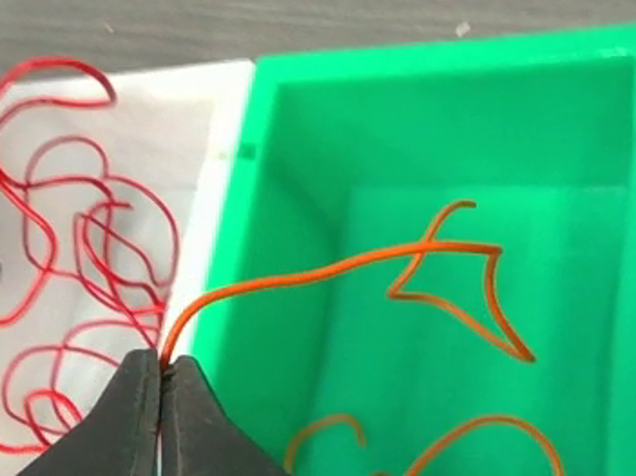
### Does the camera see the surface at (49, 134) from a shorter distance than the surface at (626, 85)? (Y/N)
N.

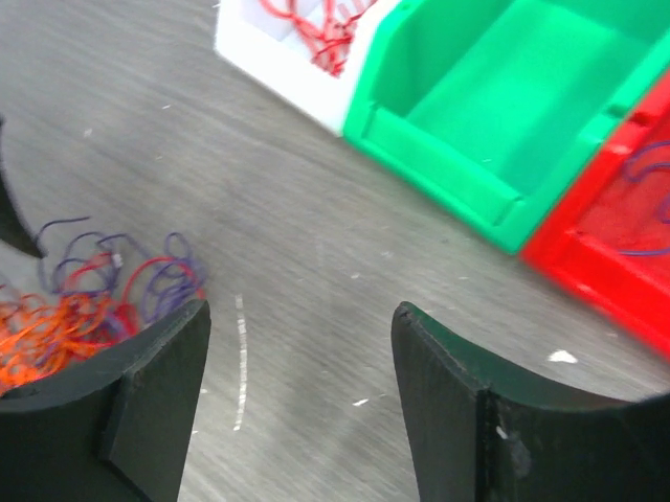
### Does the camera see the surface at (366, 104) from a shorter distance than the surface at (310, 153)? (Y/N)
Y.

